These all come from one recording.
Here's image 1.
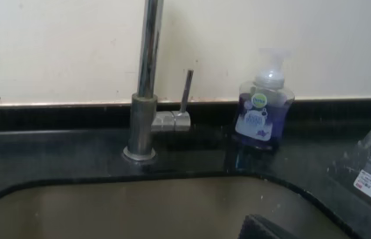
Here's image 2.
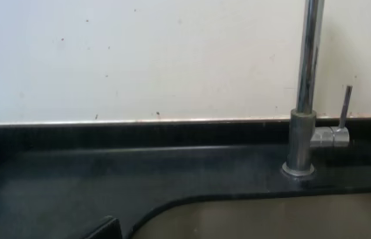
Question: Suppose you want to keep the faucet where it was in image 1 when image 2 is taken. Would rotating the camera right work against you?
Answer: no

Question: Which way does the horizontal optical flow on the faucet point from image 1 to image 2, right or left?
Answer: right

